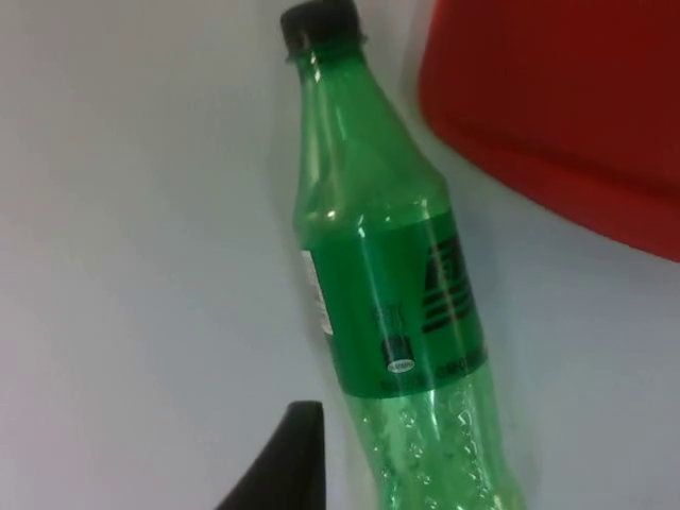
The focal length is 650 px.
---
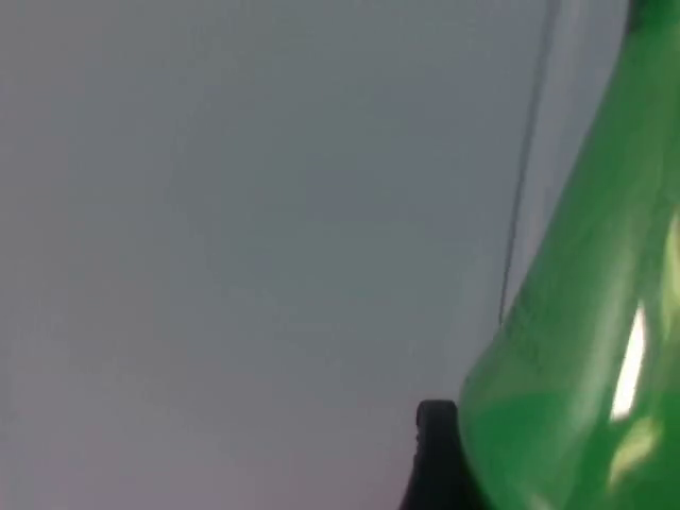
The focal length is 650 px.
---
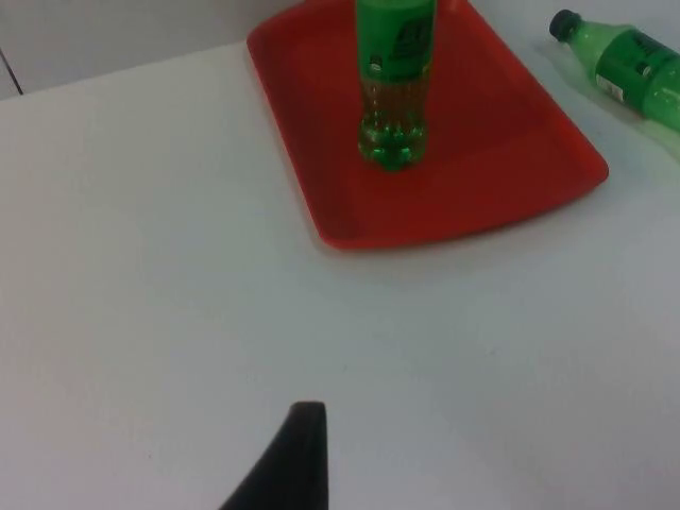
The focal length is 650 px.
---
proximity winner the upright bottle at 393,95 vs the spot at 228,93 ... the upright bottle at 393,95
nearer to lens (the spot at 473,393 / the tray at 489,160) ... the spot at 473,393
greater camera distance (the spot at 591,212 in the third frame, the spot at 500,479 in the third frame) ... the spot at 591,212 in the third frame
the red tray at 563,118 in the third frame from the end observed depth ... 29.0 cm
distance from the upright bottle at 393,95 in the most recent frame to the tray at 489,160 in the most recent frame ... 11.6 cm
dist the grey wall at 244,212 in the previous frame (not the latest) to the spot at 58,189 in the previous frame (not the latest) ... 10.0 cm
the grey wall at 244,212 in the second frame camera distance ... 38.4 cm
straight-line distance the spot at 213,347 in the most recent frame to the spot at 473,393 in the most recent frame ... 18.8 cm
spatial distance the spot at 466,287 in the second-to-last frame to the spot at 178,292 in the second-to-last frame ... 18.7 cm
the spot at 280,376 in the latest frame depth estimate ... 45.9 cm
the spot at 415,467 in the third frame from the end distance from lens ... 24.8 cm
